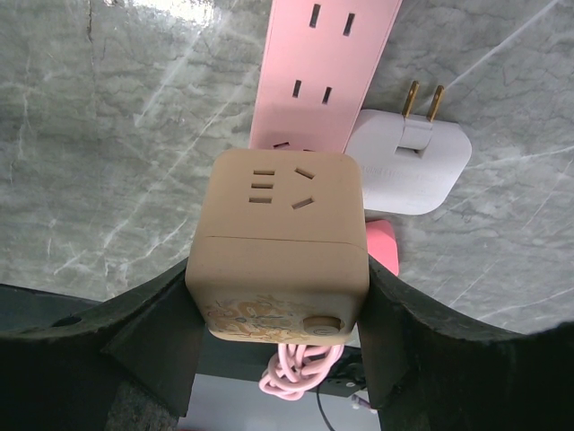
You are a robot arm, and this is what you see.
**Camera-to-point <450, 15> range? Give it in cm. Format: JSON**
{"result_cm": 14.8}

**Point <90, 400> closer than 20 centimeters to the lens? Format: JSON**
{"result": true}

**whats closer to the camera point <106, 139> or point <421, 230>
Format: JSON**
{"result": "point <106, 139>"}

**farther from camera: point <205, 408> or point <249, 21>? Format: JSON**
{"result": "point <205, 408>"}

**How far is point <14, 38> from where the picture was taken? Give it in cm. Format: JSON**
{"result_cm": 15.7}

